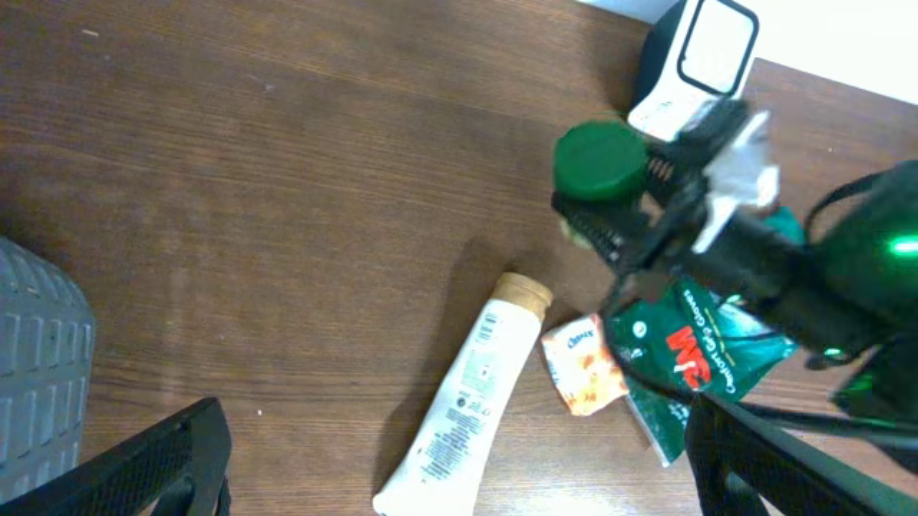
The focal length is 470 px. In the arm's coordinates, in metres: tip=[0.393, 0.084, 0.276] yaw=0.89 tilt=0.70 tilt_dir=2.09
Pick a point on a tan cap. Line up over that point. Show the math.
Tan cap: at (524, 294)
Going straight down, the gripper lands at: (350, 367)
Error right in the picture ≈ 0.128 m
Error up in the picture ≈ 0.058 m
Picture right, in the arm's axes = (cos(yaw), sin(yaw)) = (cos(0.89), sin(0.89)) = (0.629, 0.777)
Picture up, in the arm's axes = (-sin(yaw), cos(yaw)) = (-0.777, 0.629)
Move = error right × picture right + error up × picture up = 0.128 × (0.629, 0.777) + 0.058 × (-0.777, 0.629) = (0.035, 0.136) m
New position = tip + move = (0.393, 0.084) + (0.035, 0.136) = (0.428, 0.220) m
Distance to move = √(0.035² + 0.136²) = 0.140 m
Lined up already (within 0.02 m)? 0.140 ≥ 0.02, so no
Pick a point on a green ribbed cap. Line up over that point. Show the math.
Green ribbed cap: at (601, 161)
Going straight down, the gripper lands at: (350, 367)
Error right in the picture ≈ 0.160 m
Error up in the picture ≈ 0.149 m
Picture right, in the arm's axes = (cos(yaw), sin(yaw)) = (cos(0.89), sin(0.89)) = (0.629, 0.777)
Picture up, in the arm's axes = (-sin(yaw), cos(yaw)) = (-0.777, 0.629)
Move = error right × picture right + error up × picture up = 0.160 × (0.629, 0.777) + 0.149 × (-0.777, 0.629) = (-0.015, 0.218) m
New position = tip + move = (0.393, 0.084) + (-0.015, 0.218) = (0.378, 0.302) m
Distance to move = √((-0.015)² + 0.218²) = 0.219 m
Lined up already (within 0.02 m)? 0.219 ≥ 0.02, so no
